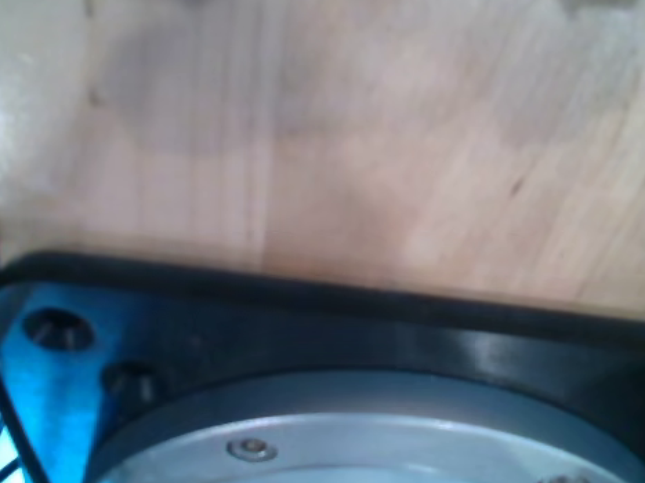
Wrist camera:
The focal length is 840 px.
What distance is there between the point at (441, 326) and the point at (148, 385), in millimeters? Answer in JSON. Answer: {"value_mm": 52}
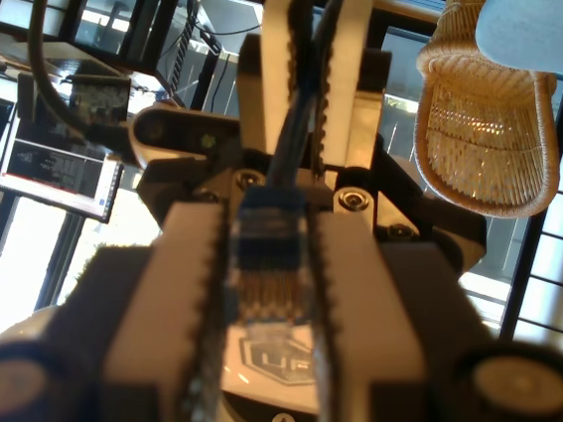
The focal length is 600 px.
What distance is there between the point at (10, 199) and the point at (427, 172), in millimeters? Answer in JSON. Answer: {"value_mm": 1516}
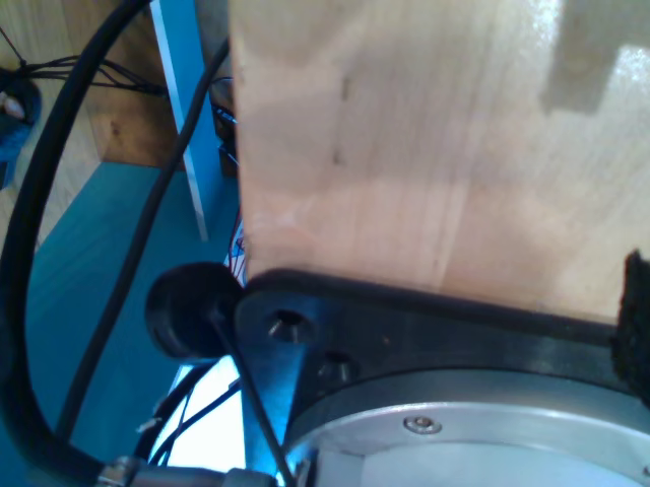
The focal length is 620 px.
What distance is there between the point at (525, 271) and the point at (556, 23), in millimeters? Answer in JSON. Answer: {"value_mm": 50}
